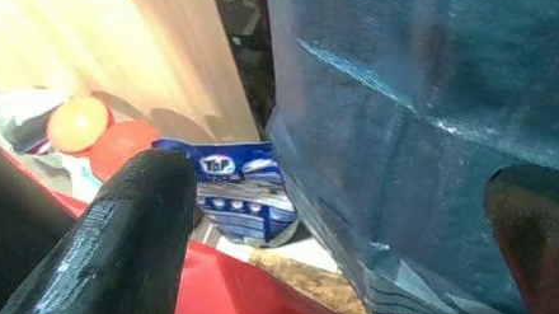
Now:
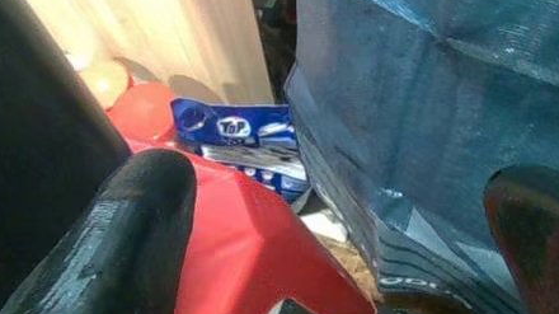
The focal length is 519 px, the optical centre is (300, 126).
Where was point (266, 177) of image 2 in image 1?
[253, 209]
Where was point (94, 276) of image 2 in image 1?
on the gripper
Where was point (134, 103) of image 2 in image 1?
[114, 141]
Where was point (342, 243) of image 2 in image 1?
[333, 273]
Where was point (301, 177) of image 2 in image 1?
[289, 209]
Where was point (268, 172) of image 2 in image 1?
[256, 204]
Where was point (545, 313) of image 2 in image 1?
on the gripper
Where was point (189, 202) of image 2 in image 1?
on the gripper
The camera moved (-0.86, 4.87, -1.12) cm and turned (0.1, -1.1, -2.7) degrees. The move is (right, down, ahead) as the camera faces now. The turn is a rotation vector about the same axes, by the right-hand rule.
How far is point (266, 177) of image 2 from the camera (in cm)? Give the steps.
Match in image 1: (253, 209)
Lens distortion: small
Without the rotation = (253, 209) rotated by (-0.1, 1.1, 2.7) degrees = (259, 208)
Disparity in y = 208 − 177 = 31 px
Pixels from centre = 208 − 126 = 82 px
Depth = (focal length × move down − pixels from centre × move ahead) ÷ disparity = (519 × 4.87 − 82 × (-1.12)) ÷ 31 = (2527.53 − (-91.84)) ÷ 31 = 2619.37 ÷ 31 = 84.5 cm
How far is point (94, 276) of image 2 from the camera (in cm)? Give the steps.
Match in image 1: it moves with the camera, so can't triangulate
Depth ≈ 6.4 cm
